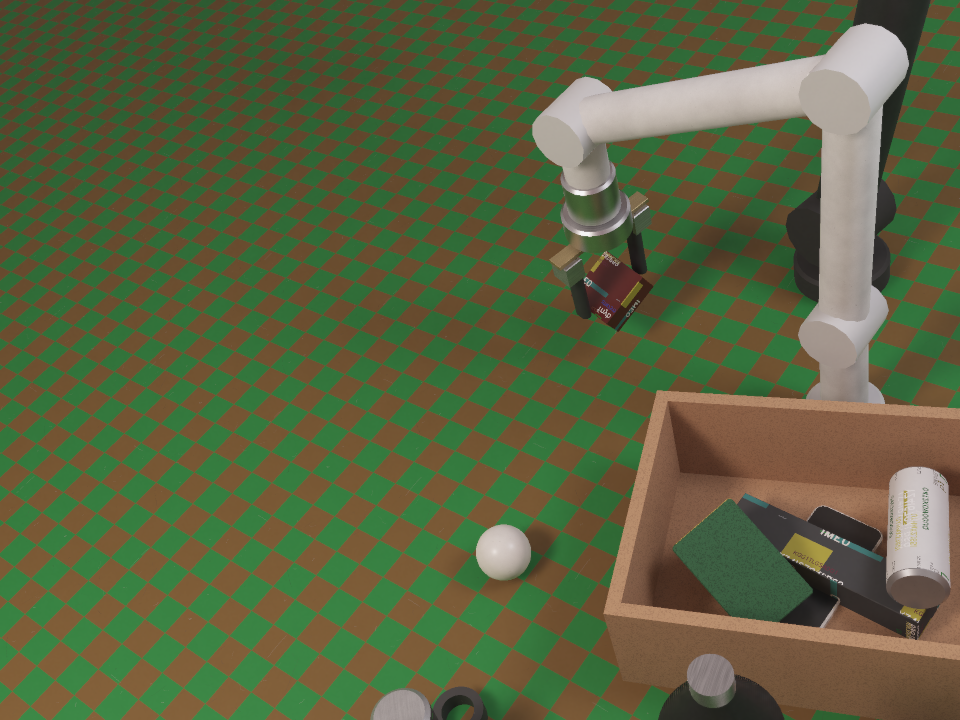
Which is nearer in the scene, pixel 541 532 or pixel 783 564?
pixel 783 564

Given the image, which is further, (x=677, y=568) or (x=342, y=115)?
(x=342, y=115)

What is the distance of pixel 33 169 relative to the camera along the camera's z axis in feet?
6.593

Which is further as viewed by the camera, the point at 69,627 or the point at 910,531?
the point at 69,627

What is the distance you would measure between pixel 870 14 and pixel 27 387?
117.2cm

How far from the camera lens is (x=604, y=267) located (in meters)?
1.348

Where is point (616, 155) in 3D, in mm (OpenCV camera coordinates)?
(194, -290, 1660)

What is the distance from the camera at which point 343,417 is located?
1.427 meters

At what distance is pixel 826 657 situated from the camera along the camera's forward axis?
0.970 meters

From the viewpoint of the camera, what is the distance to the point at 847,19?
1758 mm

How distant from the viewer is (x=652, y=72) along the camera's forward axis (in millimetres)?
1780

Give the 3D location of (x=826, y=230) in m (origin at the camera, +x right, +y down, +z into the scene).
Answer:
(0.308, -0.115, 1.039)

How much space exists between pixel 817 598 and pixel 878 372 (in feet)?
0.996

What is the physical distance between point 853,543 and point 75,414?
0.997 meters

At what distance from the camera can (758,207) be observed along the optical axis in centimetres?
151.5

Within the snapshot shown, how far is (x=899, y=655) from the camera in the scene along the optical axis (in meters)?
0.936

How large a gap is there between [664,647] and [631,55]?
108.0cm

